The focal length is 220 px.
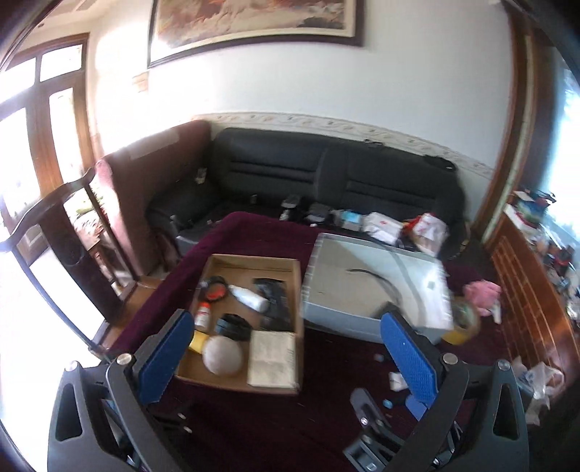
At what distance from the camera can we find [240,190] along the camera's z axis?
148.6 centimetres

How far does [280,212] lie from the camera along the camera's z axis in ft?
4.550

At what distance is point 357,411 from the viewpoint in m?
0.135

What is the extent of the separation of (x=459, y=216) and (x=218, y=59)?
83.88 inches

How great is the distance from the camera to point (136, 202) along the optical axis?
1.114 metres

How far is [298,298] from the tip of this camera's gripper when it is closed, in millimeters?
317

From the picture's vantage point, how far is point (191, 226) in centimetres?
124.8

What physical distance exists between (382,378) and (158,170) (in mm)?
1499

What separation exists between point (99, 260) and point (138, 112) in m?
1.543

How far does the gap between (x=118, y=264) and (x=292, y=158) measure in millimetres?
1489

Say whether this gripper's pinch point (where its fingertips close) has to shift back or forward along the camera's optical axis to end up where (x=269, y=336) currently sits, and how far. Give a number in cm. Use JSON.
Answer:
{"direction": "forward", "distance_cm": 22.1}

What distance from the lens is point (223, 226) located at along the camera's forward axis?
2.163 ft

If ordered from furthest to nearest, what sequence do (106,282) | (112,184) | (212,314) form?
(112,184), (106,282), (212,314)

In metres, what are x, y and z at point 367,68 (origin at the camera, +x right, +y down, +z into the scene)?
(0.531, -1.172, 1.054)

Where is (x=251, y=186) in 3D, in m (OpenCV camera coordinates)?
(-0.242, -0.405, 1.462)

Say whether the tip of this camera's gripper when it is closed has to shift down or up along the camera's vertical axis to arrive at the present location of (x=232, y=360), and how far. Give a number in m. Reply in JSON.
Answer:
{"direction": "down", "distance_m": 0.144}

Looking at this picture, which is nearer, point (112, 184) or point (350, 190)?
point (112, 184)

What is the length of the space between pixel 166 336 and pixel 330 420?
1.099 ft

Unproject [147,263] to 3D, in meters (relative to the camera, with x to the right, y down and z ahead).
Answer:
(-0.996, 0.123, 1.368)

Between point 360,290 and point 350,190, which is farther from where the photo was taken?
point 350,190

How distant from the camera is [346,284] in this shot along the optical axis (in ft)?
1.641

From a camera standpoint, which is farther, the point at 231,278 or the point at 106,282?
the point at 106,282

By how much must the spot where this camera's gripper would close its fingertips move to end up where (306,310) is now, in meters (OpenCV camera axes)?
(0.033, 0.075, 0.243)

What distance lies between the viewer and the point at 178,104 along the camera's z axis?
1511 millimetres

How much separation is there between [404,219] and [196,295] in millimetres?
1294

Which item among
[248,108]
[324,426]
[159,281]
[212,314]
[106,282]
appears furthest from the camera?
[248,108]

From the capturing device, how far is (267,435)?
255 millimetres
